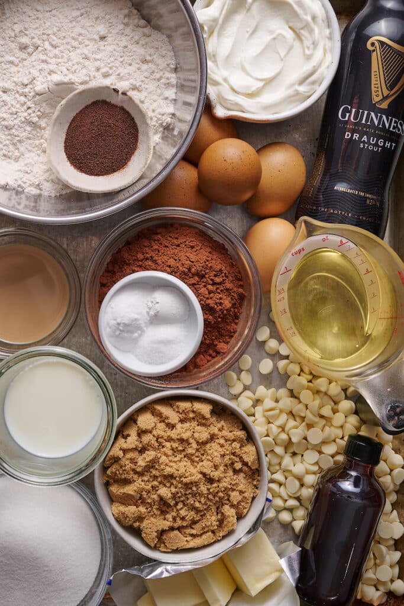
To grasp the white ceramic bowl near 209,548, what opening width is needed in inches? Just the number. 4.6
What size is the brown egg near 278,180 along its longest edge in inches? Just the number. 2.1
